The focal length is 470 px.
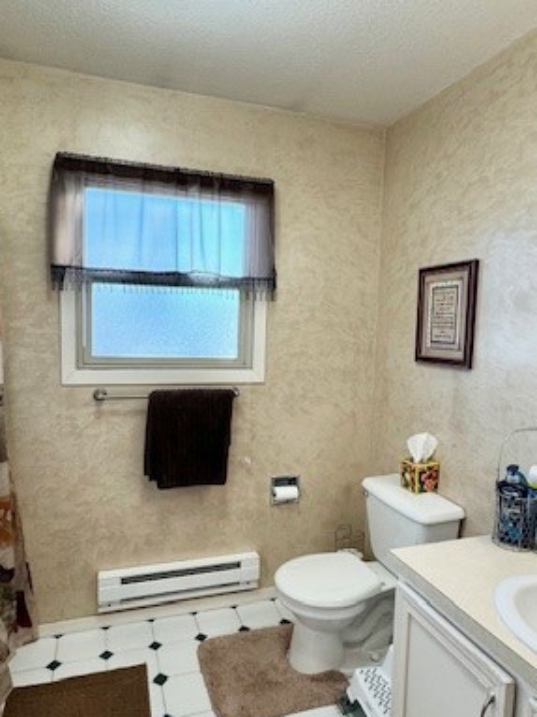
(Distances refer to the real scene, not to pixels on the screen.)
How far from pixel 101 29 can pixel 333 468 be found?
210cm

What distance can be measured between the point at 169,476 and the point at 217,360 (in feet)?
1.89

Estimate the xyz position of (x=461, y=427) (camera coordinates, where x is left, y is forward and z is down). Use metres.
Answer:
(-0.76, 1.87, 0.28)

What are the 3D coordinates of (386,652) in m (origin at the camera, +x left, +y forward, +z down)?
(-0.49, 1.92, 1.22)

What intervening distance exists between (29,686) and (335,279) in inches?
85.9

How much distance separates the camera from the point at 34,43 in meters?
1.76

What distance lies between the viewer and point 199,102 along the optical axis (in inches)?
83.7

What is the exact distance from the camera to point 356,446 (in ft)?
8.12

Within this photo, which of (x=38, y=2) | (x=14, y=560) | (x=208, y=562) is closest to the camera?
(x=38, y=2)

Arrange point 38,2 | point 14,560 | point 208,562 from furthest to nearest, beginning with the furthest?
1. point 208,562
2. point 14,560
3. point 38,2

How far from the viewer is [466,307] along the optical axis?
1833 mm

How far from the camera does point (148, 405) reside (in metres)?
2.10

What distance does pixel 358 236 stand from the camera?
240 cm

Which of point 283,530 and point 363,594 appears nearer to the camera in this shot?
point 363,594

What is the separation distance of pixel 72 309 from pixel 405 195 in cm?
160

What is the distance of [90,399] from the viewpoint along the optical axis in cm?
206

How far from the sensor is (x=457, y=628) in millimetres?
1145

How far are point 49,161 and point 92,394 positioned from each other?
978mm

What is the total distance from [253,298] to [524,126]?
122 centimetres

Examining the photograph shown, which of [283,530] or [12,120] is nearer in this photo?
[12,120]

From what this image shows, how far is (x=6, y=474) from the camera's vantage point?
1.81 meters

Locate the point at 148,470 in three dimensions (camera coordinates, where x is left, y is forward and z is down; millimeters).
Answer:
(536, 2084, 507)
